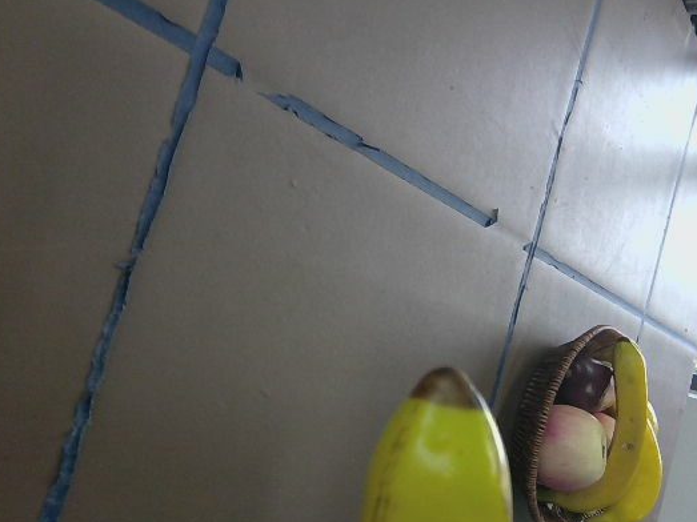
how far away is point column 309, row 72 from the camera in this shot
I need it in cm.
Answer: About 35.5 centimeters
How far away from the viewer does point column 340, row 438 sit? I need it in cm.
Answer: About 42.5 centimeters
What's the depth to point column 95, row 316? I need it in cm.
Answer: About 28.4 centimeters
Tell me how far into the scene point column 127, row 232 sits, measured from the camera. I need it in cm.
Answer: About 28.9 centimeters
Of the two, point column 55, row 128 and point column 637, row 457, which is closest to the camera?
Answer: Point column 55, row 128
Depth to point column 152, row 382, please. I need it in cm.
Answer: About 31.1 centimeters
